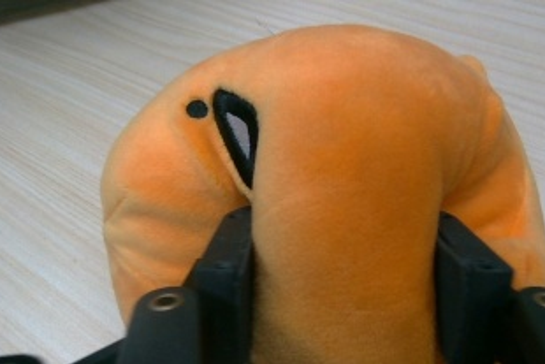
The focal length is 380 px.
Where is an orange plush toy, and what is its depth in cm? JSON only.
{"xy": [336, 127], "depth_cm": 8.0}
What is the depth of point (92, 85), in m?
0.23
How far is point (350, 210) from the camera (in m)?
0.08
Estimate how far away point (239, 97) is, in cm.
9.3
